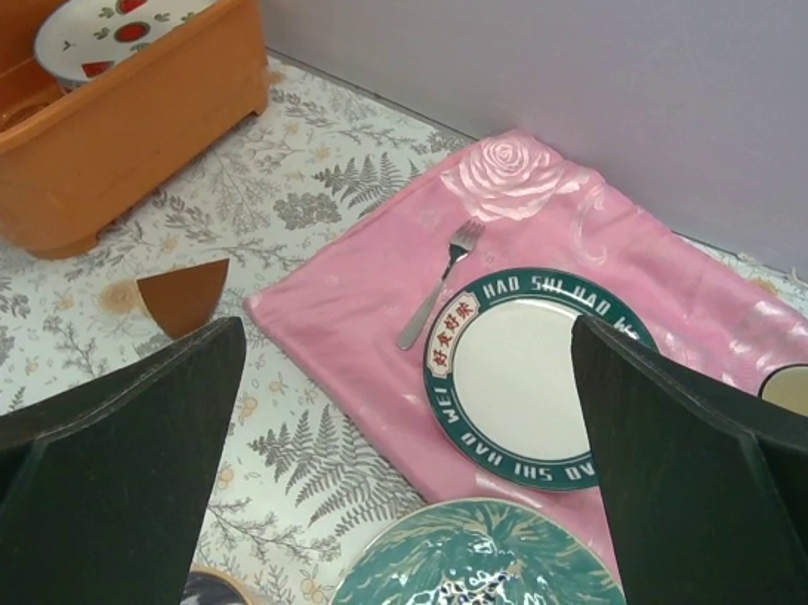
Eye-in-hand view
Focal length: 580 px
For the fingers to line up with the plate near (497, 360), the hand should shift 3 inches to the right.
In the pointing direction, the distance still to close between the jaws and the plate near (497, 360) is 7 inches.
